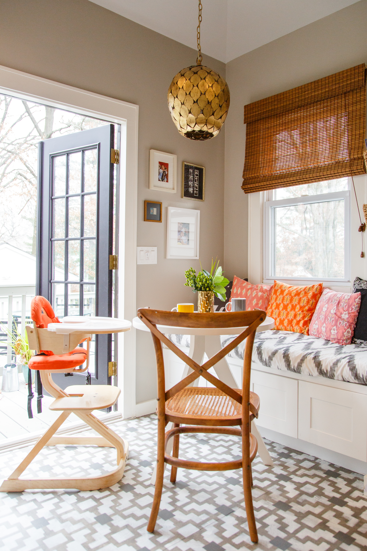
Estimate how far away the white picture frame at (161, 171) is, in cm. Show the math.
Edge pixels: (163, 152), (162, 191)
True size ≈ 30.1 cm
Size in the image = √((163 - 162)² + (191 - 152)²) = 39 px
Focal length ≈ 380 px
Distance = focal length × true size / size in the image = 380 × 30.1 / 39 = 293.3 cm
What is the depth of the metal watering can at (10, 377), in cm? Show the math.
Edge pixels: (10, 363), (10, 391)
True size ≈ 25.8 cm
Size in the image = 391 - 363 = 28 px
Distance = focal length × true size / size in the image = 380 × 25.8 / 28 = 350.1 cm
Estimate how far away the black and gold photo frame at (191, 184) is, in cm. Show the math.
Edge pixels: (192, 163), (191, 199)
True size ≈ 29.8 cm
Size in the image = √((192 - 191)² + (199 - 163)²) = 36 px
Distance = focal length × true size / size in the image = 380 × 29.8 / 36 = 314.6 cm
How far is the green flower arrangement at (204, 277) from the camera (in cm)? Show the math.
Edge pixels: (185, 283), (228, 283)
True size ≈ 24.1 cm
Size in the image = 228 - 185 = 43 px
Distance = focal length × true size / size in the image = 380 × 24.1 / 43 = 213.0 cm
